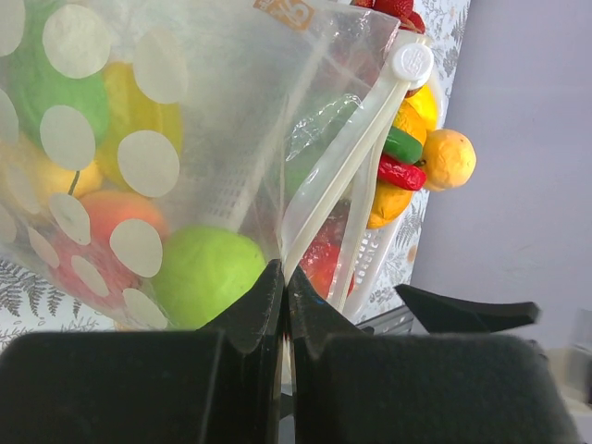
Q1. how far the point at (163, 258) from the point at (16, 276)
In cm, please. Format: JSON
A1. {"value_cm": 19.9}

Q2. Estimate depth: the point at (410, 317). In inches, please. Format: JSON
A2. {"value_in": 34.7}

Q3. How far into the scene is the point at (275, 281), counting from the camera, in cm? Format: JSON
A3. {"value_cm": 11.4}

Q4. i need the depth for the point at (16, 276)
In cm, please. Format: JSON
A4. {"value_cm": 27.9}

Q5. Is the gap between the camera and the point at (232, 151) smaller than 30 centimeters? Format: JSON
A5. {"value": true}

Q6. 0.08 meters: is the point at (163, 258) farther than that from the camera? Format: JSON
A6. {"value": true}

